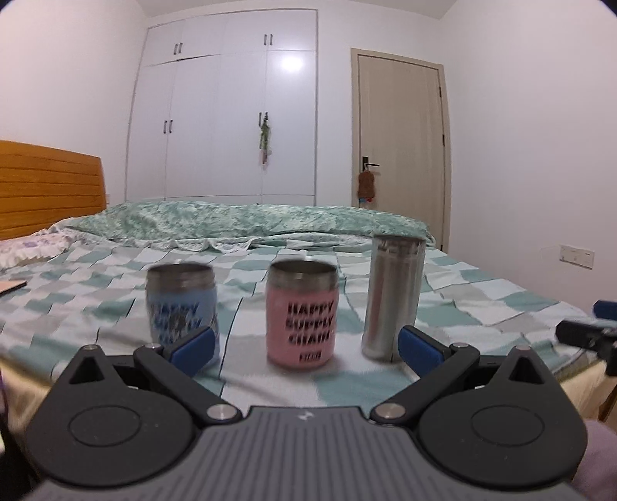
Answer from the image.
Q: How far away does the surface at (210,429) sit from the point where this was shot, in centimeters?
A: 5.3 cm
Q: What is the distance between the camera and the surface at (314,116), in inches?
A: 84.3 in
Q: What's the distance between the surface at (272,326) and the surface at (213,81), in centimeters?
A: 248.4 cm
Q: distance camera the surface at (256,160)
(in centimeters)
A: 218.1 cm
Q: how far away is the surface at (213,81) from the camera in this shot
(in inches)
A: 80.5 in
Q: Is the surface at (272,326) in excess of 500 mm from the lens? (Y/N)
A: N
